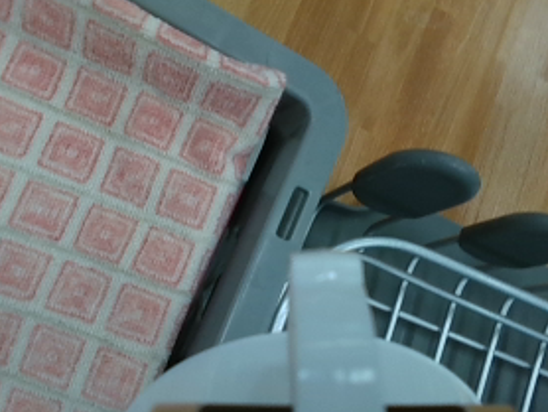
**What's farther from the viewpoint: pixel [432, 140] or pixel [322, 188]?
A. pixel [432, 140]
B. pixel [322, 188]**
A

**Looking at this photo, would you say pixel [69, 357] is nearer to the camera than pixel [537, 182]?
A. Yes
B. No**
A

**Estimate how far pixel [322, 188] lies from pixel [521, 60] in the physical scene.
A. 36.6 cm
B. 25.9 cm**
B

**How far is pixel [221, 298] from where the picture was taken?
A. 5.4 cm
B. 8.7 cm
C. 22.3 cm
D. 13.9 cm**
C

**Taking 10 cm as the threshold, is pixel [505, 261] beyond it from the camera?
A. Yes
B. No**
A

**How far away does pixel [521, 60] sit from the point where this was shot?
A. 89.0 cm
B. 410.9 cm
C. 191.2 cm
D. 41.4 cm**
D

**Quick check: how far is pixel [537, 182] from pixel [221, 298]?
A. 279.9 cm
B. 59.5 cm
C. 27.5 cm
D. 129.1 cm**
C

